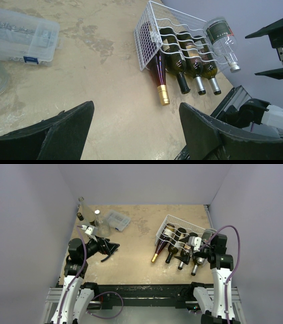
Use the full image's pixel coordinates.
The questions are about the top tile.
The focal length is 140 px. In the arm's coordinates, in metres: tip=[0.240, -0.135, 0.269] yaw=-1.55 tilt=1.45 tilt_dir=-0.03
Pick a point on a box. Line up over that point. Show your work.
Box: at (27, 42)
Going straight down, the gripper lands at: (95, 146)
Gap right in the image ≈ -0.216 m
Gap up in the image ≈ 0.215 m
Image right, in the arm's axes = (cos(yaw), sin(yaw)) = (cos(-1.55), sin(-1.55)) = (0.021, -1.000)
Image up, in the arm's axes = (-sin(yaw), cos(yaw)) = (1.000, 0.021)
Move = gap right · image right + gap up · image up = -0.216 · (0.021, -1.000) + 0.215 · (1.000, 0.021) = (0.210, 0.221) m
Goal = tip + move = (0.240, -0.135) + (0.210, 0.221) = (0.450, 0.086) m
Distance to move = √(0.210² + 0.221²) = 0.305 m
Lined up already (within 0.02 m)? 0.305 ≥ 0.02, so no
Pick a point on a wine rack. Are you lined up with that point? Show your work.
Wine rack: at (147, 40)
Going straight down, the gripper lands at: (95, 146)
Gap right in the image ≈ 0.096 m
Gap up in the image ≈ 0.330 m
Image right, in the arm's axes = (cos(yaw), sin(yaw)) = (cos(-1.55), sin(-1.55)) = (0.021, -1.000)
Image up, in the arm's axes = (-sin(yaw), cos(yaw)) = (1.000, 0.021)
Move = gap right · image right + gap up · image up = 0.096 · (0.021, -1.000) + 0.330 · (1.000, 0.021) = (0.332, -0.089) m
Goal = tip + move = (0.240, -0.135) + (0.332, -0.089) = (0.572, -0.224) m
Distance to move = √(0.332² + (-0.089)²) = 0.344 m
Lined up (within 0.02 m)? 0.344 ≥ 0.02, so no
